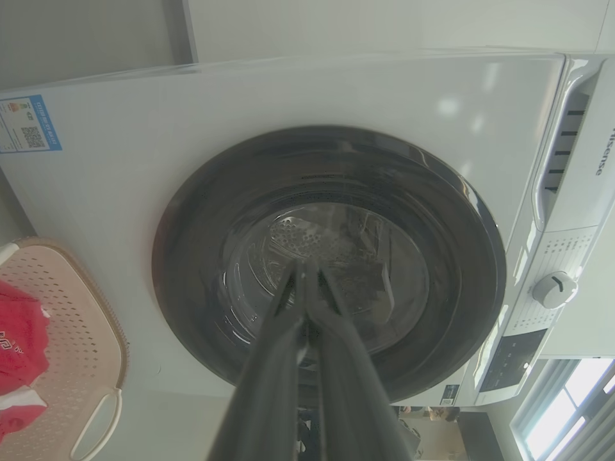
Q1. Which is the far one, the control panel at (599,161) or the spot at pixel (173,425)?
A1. the spot at pixel (173,425)

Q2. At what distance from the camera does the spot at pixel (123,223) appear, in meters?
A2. Around 0.471 meters.

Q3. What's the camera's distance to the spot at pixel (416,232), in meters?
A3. Depth: 0.404 meters.

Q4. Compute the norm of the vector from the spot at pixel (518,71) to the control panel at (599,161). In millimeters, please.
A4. They're about 162 millimeters apart.

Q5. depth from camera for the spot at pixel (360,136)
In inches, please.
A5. Maybe 13.7 inches.

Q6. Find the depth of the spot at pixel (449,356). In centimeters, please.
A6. Roughly 45.8 centimeters from the viewpoint.

